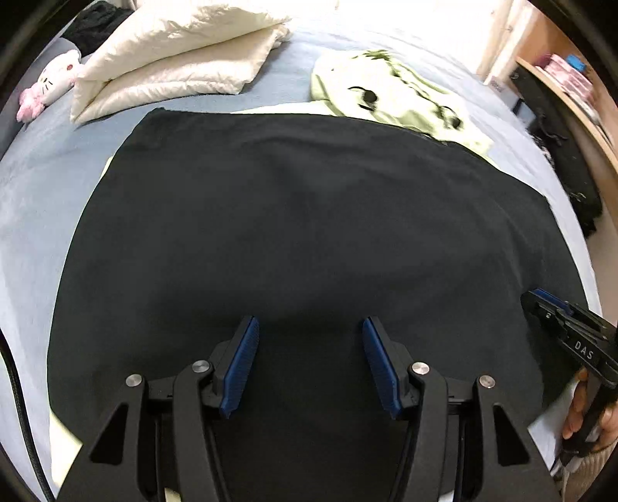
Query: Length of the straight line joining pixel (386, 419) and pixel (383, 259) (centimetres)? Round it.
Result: 9
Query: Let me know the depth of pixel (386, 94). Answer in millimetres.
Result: 267
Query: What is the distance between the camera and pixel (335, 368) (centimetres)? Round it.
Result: 11
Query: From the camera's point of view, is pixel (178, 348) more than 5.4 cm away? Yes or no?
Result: Yes.
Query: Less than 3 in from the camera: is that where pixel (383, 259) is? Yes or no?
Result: No.
